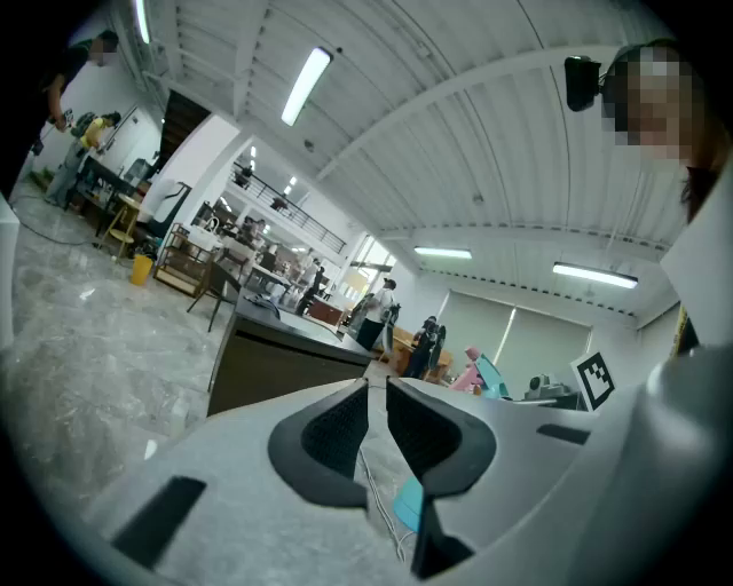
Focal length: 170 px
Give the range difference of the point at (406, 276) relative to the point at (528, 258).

The point at (406, 276) is farther by 3.27 metres.

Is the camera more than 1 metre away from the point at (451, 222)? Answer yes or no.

yes

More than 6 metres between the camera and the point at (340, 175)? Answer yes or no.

no

